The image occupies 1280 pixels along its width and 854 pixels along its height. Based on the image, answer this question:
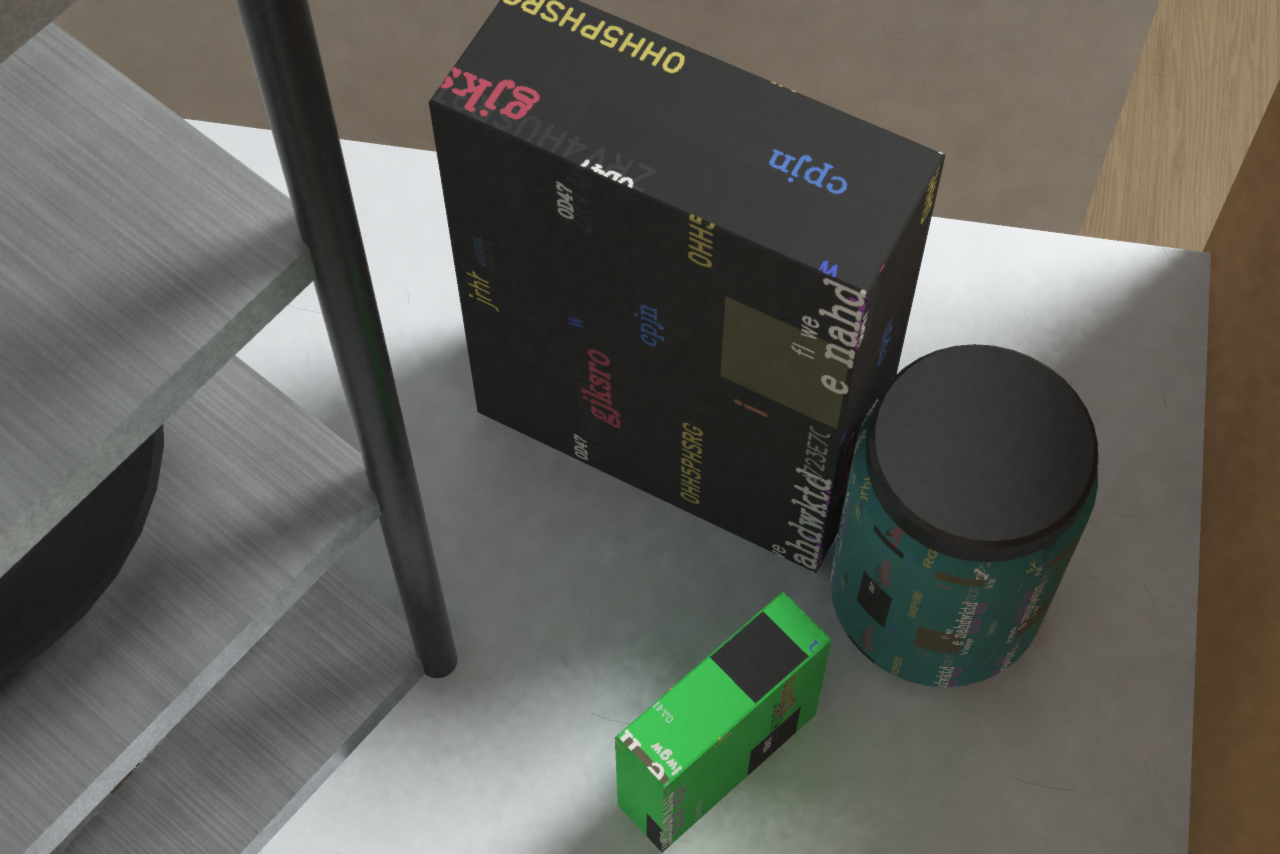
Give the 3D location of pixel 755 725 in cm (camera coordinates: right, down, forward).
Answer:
(4.1, 10.5, 72.5)

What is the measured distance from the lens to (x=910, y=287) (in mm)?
706

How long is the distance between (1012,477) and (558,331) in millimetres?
173

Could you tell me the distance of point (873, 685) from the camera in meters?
0.793

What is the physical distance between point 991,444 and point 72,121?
32.0 centimetres

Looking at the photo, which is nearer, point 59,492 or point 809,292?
point 59,492

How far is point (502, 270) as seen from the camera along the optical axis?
730 mm

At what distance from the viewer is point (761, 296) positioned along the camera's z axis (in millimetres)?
656

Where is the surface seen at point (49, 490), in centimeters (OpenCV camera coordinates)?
(-14.1, 1.5, 49.2)

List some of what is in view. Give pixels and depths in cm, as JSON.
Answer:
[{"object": "box", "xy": [677, 264], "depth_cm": 66.5}]

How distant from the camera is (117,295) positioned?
1.693 feet

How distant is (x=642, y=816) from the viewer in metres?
0.748

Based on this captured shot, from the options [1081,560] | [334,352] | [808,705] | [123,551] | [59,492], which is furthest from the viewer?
[1081,560]

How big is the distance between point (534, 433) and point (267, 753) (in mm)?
167

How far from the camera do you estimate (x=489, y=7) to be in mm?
1384

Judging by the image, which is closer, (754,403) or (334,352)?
(334,352)

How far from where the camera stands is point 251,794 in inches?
29.86

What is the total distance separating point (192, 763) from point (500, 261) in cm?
22.0
